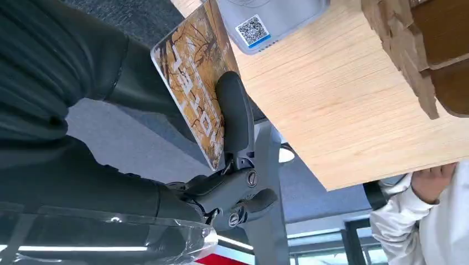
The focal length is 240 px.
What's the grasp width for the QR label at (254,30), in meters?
roughly 0.021 meters

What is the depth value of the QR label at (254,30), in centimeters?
Approximately 20.8 centimeters.

